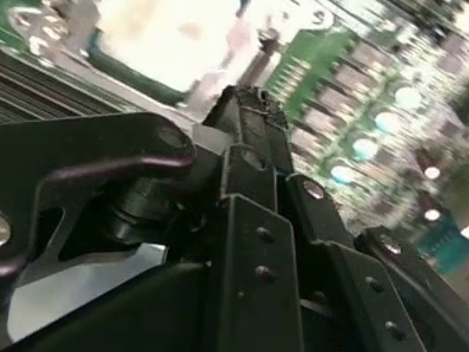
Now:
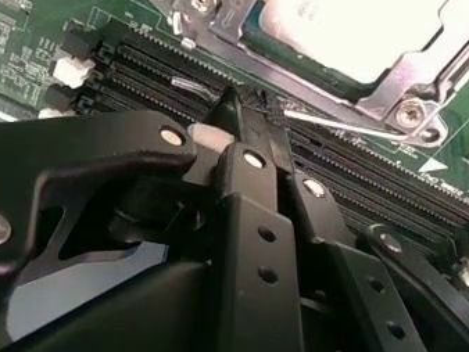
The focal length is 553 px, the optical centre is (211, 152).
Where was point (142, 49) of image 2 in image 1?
[10, 67]
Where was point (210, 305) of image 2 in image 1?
on the gripper
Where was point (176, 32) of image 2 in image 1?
[36, 53]
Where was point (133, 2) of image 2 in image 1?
[2, 30]
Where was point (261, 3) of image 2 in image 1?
[100, 31]
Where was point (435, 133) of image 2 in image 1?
hidden
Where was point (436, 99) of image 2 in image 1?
hidden
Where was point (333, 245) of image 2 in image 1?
on the gripper
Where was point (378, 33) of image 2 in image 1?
[185, 54]
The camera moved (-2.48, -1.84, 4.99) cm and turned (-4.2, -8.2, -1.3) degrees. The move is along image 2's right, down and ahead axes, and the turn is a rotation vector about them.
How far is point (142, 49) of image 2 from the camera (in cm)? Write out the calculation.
In image 1: (10, 67)
Lens distortion: small
With the camera's turn undone = (10, 67) rotated by (4.2, 8.2, 1.3) degrees = (96, 26)
Shift in x = 96 − 142 = -46 px
Pixels from centre = 96 − 211 = -115 px
Depth = (focal length × move right − pixels from centre × move ahead) / shift = (553 × (-2.48) − (-115) × 4.99) / (-46) = (-1371.44 − (-573.85)) / (-46) = -797.59 / (-46) = 17.3 cm
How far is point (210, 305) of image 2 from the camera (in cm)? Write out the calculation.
In image 1: it moves with the camera, so can't triangulate
Depth by eye ≈ 7.6 cm
